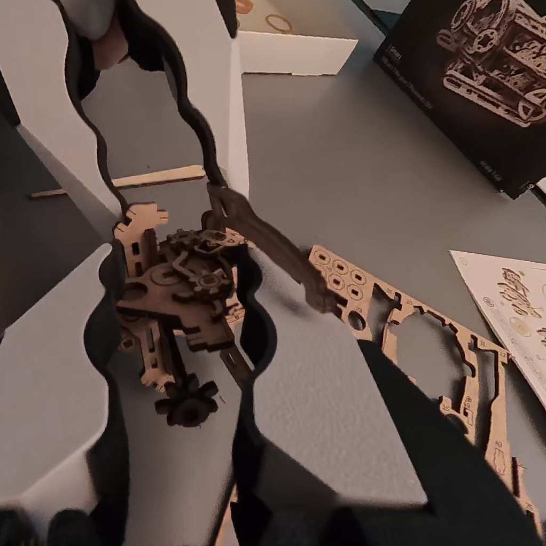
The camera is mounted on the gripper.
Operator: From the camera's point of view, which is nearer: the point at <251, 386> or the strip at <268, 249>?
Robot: The point at <251, 386> is nearer the lens.
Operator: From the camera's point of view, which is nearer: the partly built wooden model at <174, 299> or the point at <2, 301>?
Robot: The partly built wooden model at <174, 299> is nearer the lens.
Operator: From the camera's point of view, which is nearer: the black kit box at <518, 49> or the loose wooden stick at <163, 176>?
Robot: The loose wooden stick is nearer the lens.
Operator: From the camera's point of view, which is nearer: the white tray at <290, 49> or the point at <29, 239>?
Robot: The point at <29, 239> is nearer the lens.
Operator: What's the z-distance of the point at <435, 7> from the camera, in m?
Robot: 0.426 m, roughly.
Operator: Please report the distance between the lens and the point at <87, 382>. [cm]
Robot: 7.6 cm or so.
